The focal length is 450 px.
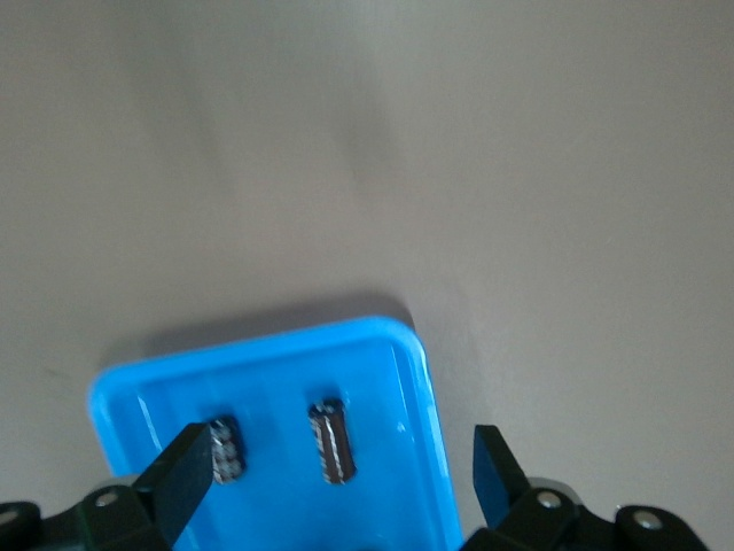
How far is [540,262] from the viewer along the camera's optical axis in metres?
0.34

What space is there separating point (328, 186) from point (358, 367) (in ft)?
0.47

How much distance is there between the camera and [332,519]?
0.39 m

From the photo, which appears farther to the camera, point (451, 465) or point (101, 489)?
point (451, 465)

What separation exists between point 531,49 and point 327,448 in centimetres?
32.1

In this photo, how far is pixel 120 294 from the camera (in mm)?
349

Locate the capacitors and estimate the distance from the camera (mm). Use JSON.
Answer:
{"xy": [227, 447], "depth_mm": 348}

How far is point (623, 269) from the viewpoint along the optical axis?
0.34m

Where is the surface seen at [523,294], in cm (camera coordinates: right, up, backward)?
(11.8, -1.1, -34.2)

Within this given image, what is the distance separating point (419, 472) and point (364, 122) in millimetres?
287

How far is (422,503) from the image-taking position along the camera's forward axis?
386 millimetres

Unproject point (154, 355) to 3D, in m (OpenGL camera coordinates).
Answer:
(-0.176, -0.061, -0.361)

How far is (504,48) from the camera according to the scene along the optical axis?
0.30 metres

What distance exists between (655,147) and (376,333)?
23.9 cm

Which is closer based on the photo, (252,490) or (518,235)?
(518,235)

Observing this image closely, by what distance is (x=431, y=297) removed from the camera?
0.34 m

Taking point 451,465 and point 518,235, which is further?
point 451,465

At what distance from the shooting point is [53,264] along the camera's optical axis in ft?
1.13
